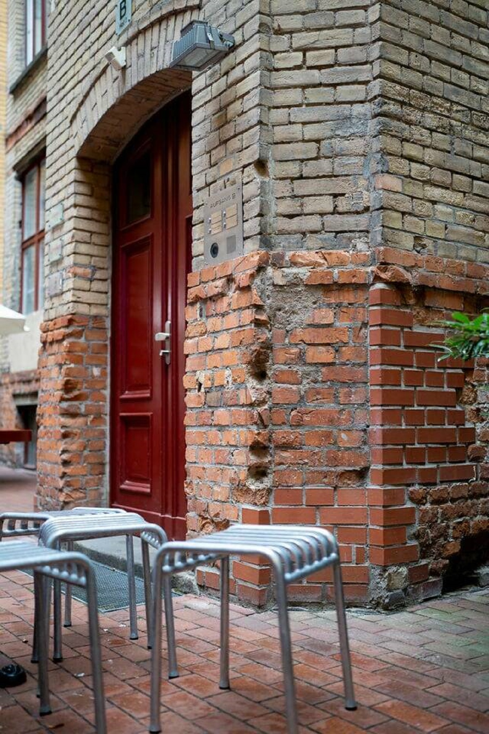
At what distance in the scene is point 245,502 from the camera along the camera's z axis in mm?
3678

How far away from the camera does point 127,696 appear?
102 inches

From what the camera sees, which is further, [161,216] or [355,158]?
[161,216]

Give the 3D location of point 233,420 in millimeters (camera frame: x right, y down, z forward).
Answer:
(-57, 272, 3785)

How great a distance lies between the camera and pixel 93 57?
5.38m

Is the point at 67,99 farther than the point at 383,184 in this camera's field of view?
Yes

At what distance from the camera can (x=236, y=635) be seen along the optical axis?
325 cm

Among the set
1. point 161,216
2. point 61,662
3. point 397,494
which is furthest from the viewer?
point 161,216

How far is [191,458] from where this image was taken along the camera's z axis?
4.13 metres

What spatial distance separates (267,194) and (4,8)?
28.4 feet

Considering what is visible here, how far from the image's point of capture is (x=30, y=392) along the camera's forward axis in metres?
9.40

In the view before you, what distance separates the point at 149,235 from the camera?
5.23 m

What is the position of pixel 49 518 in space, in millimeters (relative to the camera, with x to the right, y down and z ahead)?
(-808, 628, 3070)

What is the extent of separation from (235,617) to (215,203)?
2154 millimetres

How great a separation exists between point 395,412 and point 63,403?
2837 millimetres

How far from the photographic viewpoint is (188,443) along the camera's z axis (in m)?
4.16

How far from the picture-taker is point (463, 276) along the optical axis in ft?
12.9

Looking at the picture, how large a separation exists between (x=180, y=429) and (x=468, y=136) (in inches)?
97.5

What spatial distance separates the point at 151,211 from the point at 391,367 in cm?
242

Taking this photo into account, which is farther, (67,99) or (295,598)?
(67,99)

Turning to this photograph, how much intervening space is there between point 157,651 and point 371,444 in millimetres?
1683

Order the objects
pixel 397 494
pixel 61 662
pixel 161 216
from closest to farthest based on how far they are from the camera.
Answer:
pixel 61 662, pixel 397 494, pixel 161 216

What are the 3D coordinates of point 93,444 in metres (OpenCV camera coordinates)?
(-1.14, 0.58, 5.61)
